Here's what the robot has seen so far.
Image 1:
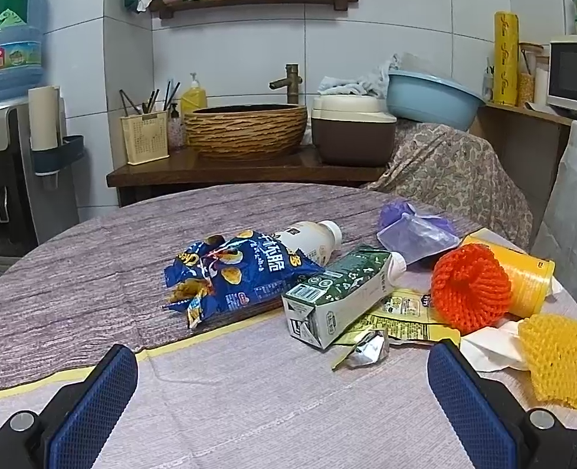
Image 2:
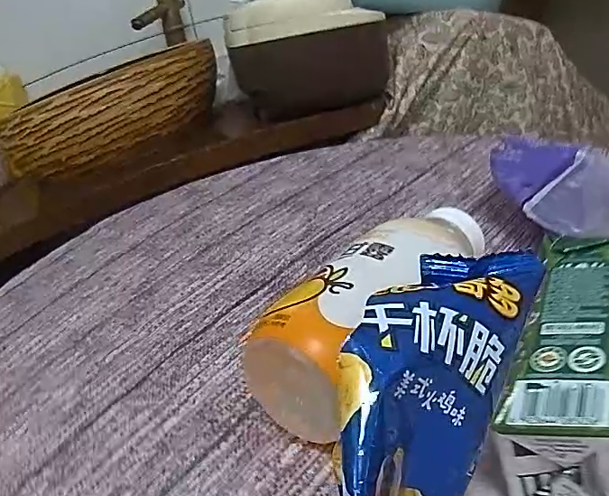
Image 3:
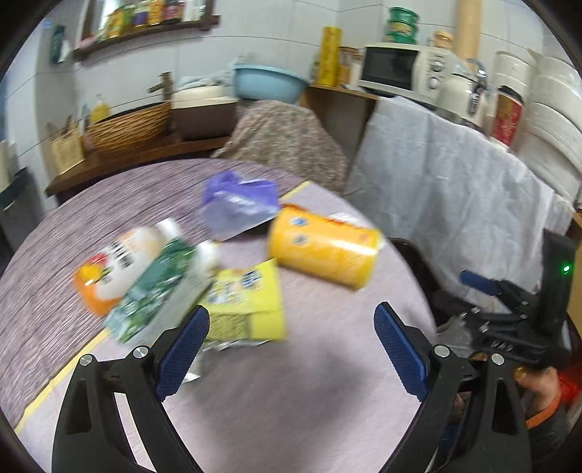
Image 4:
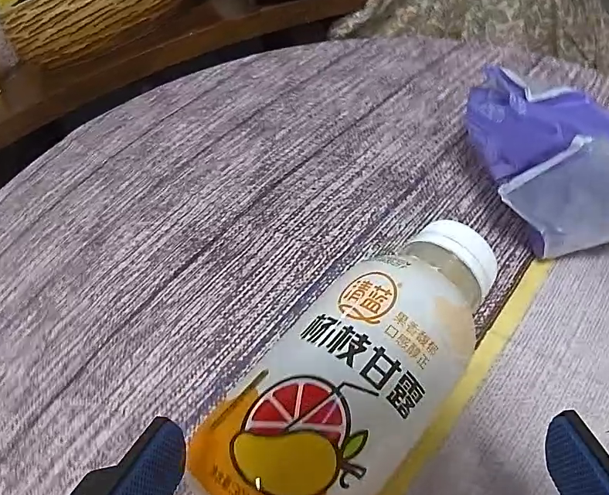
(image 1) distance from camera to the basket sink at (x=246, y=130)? Maybe 94.1 cm.
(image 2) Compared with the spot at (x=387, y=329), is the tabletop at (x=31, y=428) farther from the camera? Yes
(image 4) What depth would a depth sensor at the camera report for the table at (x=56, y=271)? Around 29.6 cm.
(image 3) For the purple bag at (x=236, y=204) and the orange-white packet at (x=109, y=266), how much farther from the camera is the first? Around 8.7 cm, I think.
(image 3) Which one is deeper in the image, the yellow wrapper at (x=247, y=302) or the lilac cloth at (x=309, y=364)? My answer is the yellow wrapper.
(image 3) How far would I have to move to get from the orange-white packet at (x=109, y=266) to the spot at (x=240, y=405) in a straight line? Around 17.6 cm.
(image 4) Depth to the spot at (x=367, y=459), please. I'd say 13.1 cm.
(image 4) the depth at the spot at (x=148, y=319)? I'd estimate 25.0 cm.
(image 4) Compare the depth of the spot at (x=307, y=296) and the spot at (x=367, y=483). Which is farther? It would be the spot at (x=307, y=296).
